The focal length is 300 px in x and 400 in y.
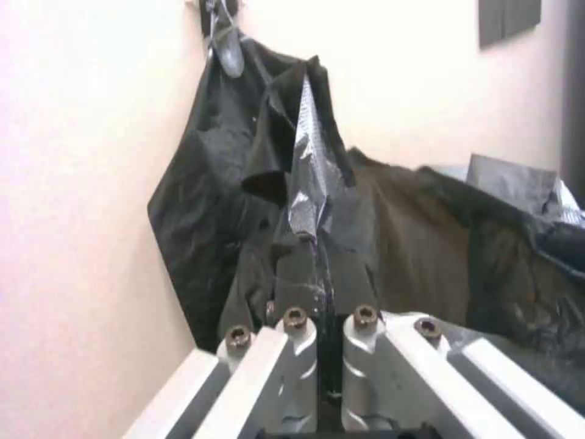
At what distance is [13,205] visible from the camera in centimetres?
29.7

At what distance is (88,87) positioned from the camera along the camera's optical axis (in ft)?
0.999

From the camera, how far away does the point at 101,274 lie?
347 mm

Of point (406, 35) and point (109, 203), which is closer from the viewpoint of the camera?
point (109, 203)

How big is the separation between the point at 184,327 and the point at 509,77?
27.09 inches

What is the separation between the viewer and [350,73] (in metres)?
0.450

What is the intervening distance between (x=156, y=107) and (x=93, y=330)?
214 mm

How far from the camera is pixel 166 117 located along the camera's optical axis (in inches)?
13.64

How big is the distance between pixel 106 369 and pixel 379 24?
0.530 meters

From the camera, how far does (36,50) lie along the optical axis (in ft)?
0.915

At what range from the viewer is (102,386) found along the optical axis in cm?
37.6

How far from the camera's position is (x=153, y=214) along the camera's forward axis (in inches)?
13.25

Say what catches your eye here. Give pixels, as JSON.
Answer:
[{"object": "bag", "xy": [427, 244]}]

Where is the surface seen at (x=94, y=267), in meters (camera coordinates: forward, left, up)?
(0.342, 0.231, -0.038)

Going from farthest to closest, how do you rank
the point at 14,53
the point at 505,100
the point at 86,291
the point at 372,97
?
the point at 505,100 > the point at 372,97 > the point at 86,291 > the point at 14,53

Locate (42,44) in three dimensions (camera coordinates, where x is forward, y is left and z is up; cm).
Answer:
(28.0, 23.8, 12.7)

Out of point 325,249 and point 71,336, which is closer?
point 325,249

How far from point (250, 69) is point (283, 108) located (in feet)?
0.734
